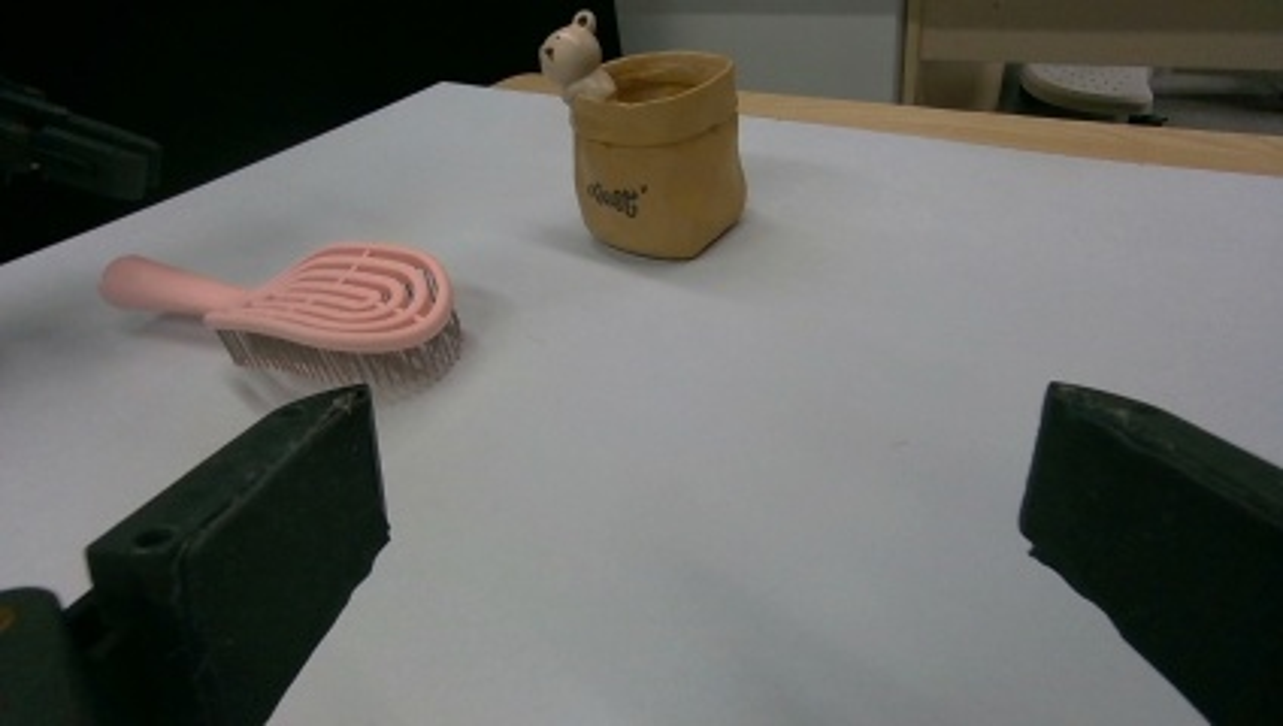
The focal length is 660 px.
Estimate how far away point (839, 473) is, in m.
0.202
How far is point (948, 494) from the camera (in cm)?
18.9
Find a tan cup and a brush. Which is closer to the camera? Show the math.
Tan cup: pixel (661, 189), depth ≈ 29.1 cm
Brush: pixel (349, 322), depth ≈ 26.3 cm
Compare the depths: 26.3 < 29.1
Closer to the camera: brush
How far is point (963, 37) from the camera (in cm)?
128.4
